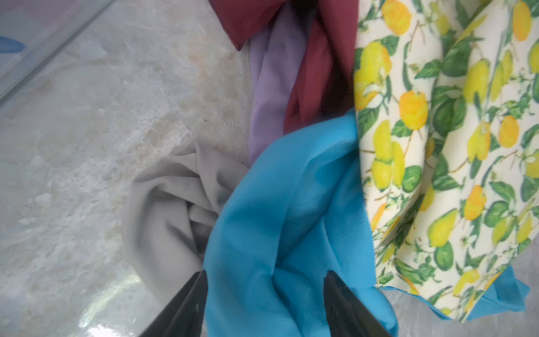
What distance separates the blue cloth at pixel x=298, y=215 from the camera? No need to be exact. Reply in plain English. It's 0.12 m away.
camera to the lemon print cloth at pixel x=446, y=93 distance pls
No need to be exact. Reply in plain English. 0.12 m or so.
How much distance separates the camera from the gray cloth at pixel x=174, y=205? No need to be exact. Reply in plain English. That's 0.14 m.
